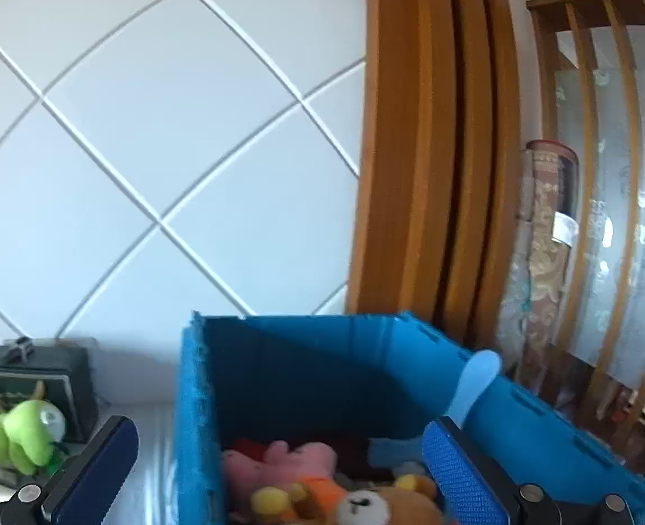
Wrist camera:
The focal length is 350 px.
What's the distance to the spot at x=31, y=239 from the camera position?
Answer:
53.4 centimeters.
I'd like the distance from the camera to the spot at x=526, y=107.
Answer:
106.4 centimeters.
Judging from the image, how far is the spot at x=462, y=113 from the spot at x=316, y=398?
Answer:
73.7 centimeters.
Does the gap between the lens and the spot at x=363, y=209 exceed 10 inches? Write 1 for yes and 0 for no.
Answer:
1
